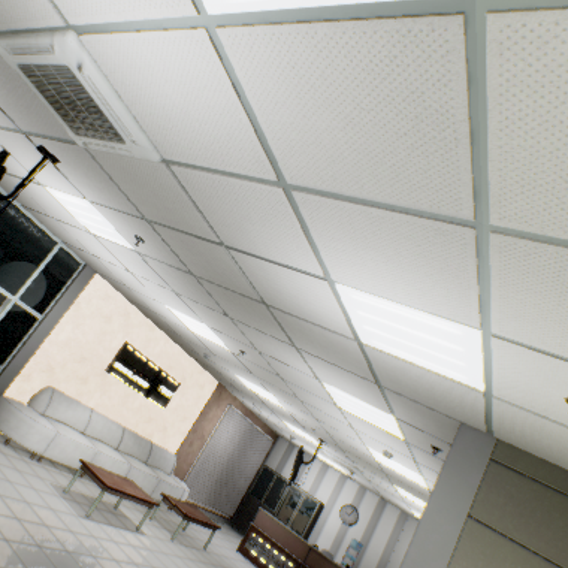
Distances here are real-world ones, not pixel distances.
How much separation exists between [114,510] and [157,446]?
3.27 m

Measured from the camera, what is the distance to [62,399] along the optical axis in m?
8.87

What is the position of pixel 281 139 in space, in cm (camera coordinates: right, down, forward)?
(-2, -70, 227)

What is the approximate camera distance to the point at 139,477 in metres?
10.4

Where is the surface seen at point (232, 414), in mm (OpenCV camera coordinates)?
(-1615, 3842, 14412)

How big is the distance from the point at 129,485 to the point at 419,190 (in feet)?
26.6

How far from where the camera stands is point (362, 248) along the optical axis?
9.21ft

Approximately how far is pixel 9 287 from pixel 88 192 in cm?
408

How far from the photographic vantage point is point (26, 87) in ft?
10.6

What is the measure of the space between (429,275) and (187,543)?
9.50 meters

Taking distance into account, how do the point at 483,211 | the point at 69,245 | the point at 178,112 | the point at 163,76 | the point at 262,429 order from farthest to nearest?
the point at 262,429, the point at 69,245, the point at 178,112, the point at 163,76, the point at 483,211

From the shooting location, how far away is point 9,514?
539 cm

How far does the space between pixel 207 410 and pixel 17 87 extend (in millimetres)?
11260

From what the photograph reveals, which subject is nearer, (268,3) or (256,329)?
(268,3)

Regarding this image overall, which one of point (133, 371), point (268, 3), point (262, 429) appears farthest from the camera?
point (262, 429)

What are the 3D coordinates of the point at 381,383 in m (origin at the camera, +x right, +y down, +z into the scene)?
(0.92, 0.95, 4.94)

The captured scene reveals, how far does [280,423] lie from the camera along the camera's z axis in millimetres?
13757

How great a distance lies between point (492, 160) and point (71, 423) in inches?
370

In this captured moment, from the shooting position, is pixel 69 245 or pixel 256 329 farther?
pixel 69 245

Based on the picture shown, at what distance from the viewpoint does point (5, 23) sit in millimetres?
2589

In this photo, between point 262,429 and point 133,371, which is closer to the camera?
point 133,371

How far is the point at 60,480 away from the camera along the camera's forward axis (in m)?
8.00

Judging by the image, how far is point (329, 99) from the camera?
6.21 ft
